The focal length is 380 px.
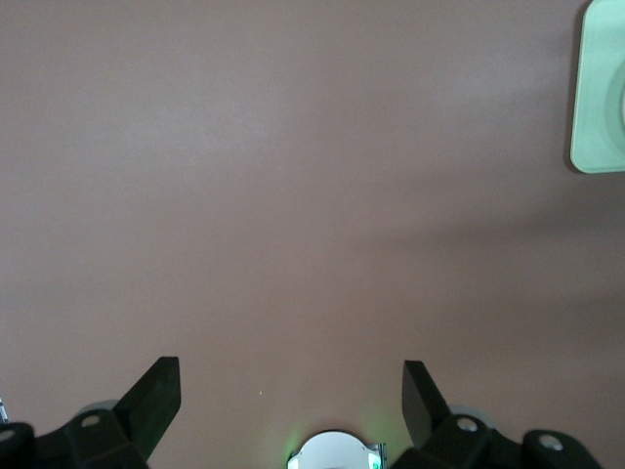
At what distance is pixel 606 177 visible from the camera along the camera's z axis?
2.067 feet

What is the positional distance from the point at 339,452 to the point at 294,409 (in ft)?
0.386

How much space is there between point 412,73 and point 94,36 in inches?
19.97

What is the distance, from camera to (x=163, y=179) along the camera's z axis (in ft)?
2.111

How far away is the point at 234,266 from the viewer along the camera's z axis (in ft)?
2.222

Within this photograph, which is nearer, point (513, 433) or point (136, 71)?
point (136, 71)

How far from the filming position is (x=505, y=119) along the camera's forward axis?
2.004 feet

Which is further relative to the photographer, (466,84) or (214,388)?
(214,388)

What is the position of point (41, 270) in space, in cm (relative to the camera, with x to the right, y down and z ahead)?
(-50.0, 5.7, 68.4)

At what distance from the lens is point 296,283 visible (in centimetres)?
68.3

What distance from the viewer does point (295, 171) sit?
2.089 ft

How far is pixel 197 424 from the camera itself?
29.77 inches

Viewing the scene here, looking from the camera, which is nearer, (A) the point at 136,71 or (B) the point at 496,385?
(A) the point at 136,71

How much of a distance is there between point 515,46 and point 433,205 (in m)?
0.275

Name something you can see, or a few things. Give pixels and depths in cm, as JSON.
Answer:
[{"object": "tray", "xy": [598, 93], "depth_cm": 59.6}]

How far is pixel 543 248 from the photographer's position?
660 millimetres

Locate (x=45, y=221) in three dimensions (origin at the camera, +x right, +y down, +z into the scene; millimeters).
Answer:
(-478, -31, 663)

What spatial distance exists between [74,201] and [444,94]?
2.136 feet
